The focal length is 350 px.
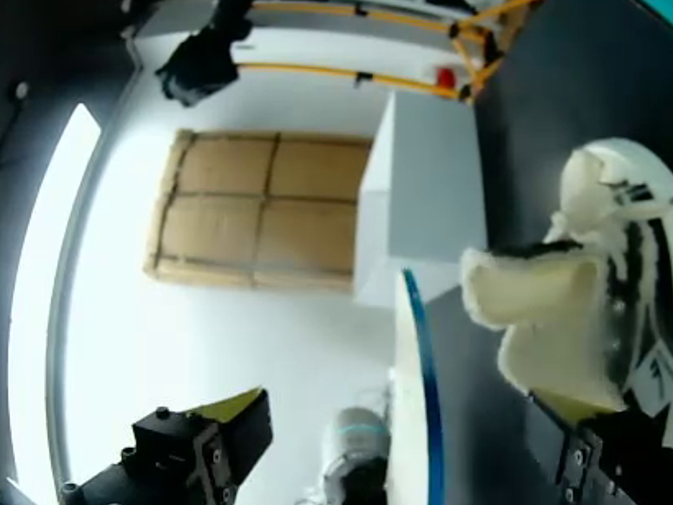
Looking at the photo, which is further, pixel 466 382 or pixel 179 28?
pixel 179 28

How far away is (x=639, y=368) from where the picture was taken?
114 mm

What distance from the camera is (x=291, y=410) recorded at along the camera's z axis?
4.831 feet

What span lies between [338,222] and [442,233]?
3.871ft

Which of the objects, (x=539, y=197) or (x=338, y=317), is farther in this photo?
(x=338, y=317)

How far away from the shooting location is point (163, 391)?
1.46 metres

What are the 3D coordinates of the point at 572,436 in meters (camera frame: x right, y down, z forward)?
(0.058, 0.047, 0.064)

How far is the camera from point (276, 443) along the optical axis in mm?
1423

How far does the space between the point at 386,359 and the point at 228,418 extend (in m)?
1.56

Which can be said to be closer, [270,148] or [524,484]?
[524,484]

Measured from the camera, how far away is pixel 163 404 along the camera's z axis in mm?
1441

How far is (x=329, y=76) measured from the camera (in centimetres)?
204.8

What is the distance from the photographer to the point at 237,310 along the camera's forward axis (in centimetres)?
160.4

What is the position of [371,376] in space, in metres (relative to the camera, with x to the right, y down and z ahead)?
(0.151, 0.571, 1.532)

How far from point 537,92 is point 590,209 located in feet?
0.85

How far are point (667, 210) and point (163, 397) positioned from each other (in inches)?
72.39

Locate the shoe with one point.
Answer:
[593, 302]

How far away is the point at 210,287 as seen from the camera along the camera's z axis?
64.34 inches
